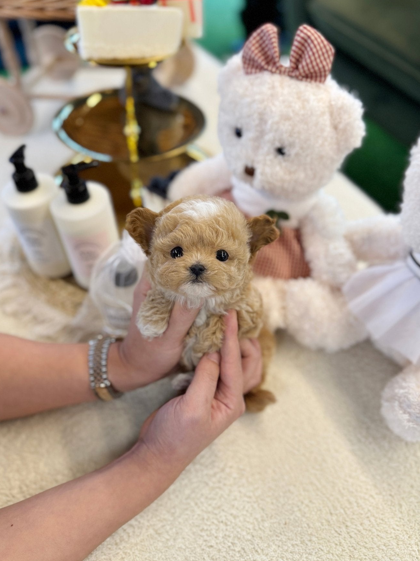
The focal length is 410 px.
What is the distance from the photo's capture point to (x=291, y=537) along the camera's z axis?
20.8 inches

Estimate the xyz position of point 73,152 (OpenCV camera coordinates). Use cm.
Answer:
(-38, -35, 114)

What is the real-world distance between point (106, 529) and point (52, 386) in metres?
0.20

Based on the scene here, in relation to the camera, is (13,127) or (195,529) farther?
(13,127)

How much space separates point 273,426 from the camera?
629mm

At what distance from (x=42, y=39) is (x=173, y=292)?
1.28m

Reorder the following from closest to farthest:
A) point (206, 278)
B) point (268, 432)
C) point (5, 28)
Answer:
1. point (206, 278)
2. point (268, 432)
3. point (5, 28)

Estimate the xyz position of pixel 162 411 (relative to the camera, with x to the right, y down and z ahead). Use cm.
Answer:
(-6, 16, 51)

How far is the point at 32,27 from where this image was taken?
126cm

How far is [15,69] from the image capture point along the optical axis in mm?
1086

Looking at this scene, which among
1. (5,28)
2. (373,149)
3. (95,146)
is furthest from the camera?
(373,149)

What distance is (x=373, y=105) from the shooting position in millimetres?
1228

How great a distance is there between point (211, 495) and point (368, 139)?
4.25 ft

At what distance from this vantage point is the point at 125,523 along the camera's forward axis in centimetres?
50

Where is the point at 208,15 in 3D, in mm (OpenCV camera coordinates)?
(-10, -1406, 2222)

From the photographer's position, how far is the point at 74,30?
0.82 metres

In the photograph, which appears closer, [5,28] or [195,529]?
[195,529]

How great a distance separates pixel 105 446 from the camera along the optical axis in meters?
0.60

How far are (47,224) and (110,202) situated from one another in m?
0.11

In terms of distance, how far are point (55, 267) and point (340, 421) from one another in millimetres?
565

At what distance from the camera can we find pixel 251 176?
0.59 meters

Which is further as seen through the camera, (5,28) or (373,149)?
(373,149)

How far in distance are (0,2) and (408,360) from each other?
3.45 ft
